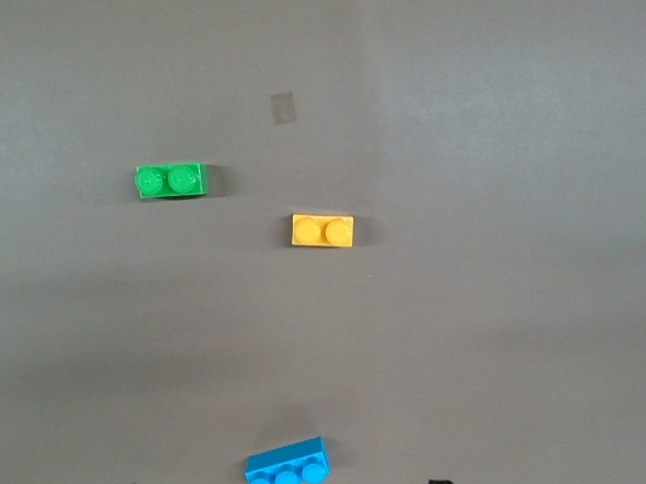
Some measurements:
width of the green brick in scene (cm) = 3.1
object length the green brick (cm) = 6.8
the yellow block at column 317, row 231–the green brick at column 171, row 179 distance (cm) = 15.1
